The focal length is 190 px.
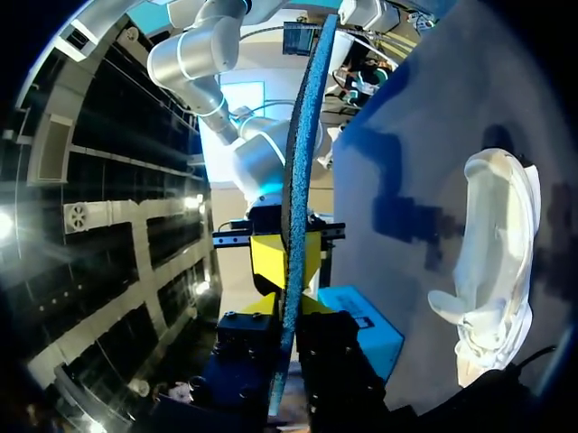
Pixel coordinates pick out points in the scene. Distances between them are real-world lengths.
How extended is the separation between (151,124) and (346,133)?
5.24m

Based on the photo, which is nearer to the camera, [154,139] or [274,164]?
[274,164]

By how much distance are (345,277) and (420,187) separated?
0.54 meters

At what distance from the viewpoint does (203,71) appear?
259 mm

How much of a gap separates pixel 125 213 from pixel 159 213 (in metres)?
1.23

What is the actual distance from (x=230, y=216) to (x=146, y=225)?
3182 millimetres

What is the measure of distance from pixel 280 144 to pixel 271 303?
0.940 feet

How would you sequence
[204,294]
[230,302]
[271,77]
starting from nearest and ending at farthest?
[271,77]
[230,302]
[204,294]

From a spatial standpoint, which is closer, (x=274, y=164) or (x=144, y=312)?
(x=274, y=164)

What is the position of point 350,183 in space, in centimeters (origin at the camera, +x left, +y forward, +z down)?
(-24.9, 71.7, -14.7)

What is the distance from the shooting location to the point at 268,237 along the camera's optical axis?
12.3 centimetres

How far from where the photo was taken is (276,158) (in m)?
0.32

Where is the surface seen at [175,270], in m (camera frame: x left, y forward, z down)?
(3.373, 4.924, 1.489)

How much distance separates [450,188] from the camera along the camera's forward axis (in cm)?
23.0

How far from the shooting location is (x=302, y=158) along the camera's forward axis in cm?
6.3

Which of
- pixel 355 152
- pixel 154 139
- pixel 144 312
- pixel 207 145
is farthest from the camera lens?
pixel 154 139

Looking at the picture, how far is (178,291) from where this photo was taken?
491.7 cm

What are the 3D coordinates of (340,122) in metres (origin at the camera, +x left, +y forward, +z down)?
(-0.613, 1.934, -1.136)

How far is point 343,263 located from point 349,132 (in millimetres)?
557

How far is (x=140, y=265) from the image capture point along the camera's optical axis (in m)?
3.50

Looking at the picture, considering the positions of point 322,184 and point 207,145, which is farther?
point 322,184

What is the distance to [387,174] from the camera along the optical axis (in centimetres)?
44.0

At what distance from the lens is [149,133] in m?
3.60
